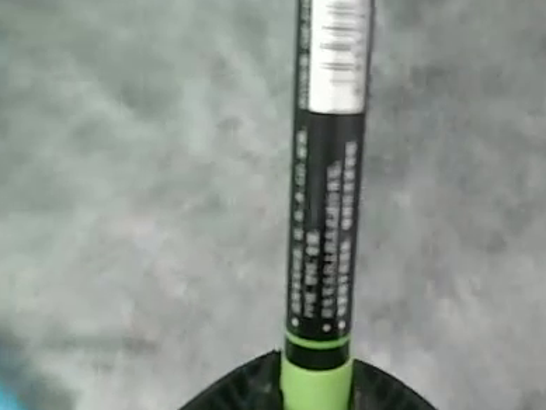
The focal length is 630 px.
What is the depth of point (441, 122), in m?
0.123
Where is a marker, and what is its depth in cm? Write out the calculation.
Position in the image: (326, 194)
Edges: (288, 239), (356, 242)
Apparent size = sqrt((356 - 288)^2 + (242 - 239)^2) = 68 px
Real size ≈ 1.1 cm
Distance from the camera = focal length * real size / apparent size = 630 * 1.1 / 68 = 10.2 cm
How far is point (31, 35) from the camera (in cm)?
11.7
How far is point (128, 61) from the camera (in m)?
0.119
